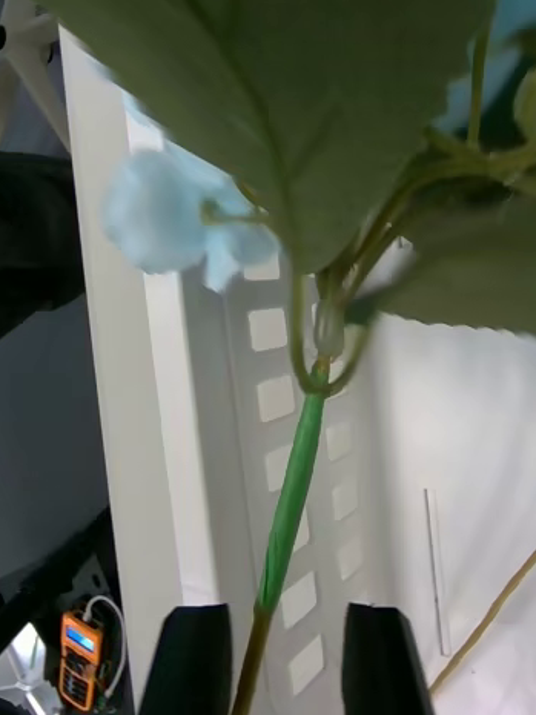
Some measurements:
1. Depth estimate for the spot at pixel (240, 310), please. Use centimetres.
That's 20cm.
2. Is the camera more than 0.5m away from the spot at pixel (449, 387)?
No
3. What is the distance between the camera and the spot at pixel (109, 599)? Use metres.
1.32m or so.
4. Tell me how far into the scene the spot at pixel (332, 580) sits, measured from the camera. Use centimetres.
About 24cm.
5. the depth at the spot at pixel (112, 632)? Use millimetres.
Roughly 1344mm from the viewpoint.
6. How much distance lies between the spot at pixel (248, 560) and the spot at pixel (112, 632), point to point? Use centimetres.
Approximately 130cm.
